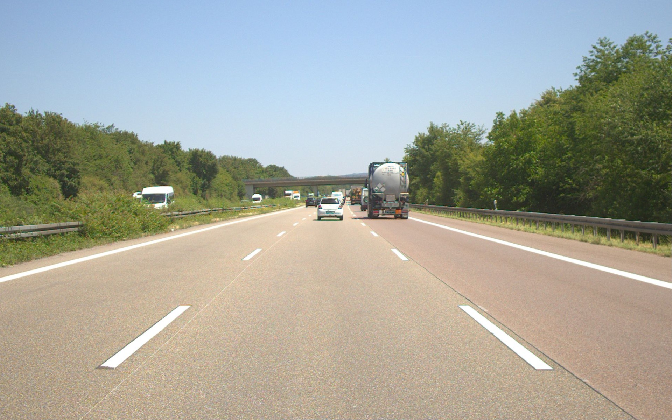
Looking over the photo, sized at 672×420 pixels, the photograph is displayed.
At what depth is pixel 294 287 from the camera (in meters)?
19.8

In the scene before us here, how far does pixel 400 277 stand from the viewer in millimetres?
22239

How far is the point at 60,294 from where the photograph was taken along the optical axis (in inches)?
725

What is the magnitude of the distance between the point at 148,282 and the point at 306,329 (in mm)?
7387

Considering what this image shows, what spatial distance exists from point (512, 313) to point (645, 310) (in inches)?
75.0

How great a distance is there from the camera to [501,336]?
1295 centimetres

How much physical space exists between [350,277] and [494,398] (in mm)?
13139

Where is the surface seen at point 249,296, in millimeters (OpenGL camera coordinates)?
(-1268, -1356, -18038)

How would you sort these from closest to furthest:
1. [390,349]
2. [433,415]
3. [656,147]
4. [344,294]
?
[433,415] → [390,349] → [344,294] → [656,147]

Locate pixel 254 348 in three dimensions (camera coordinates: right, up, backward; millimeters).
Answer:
(-792, -1409, -11942)

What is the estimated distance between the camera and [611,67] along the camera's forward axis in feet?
257

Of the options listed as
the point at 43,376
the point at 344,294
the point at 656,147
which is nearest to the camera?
the point at 43,376

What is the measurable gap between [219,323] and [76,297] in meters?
4.19

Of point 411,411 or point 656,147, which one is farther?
point 656,147

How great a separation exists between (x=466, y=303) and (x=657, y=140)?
127 ft

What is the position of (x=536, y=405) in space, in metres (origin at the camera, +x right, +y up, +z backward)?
(1.48, -1.44, -8.74)

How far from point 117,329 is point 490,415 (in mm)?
6221

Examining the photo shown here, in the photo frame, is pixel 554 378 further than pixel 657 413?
Yes

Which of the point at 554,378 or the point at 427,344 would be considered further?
the point at 427,344

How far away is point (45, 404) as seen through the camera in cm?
868

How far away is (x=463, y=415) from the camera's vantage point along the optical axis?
8.28 meters

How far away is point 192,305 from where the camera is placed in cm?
1651

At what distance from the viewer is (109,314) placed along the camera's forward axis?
15189 mm
